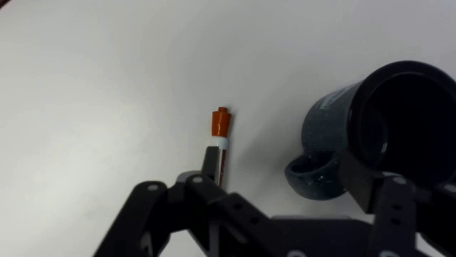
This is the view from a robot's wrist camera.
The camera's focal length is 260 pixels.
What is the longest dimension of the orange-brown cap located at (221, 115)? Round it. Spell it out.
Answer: Three centimetres
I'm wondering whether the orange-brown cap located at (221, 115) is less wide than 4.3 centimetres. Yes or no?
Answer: Yes
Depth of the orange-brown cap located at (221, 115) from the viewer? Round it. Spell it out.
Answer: Twenty-five centimetres
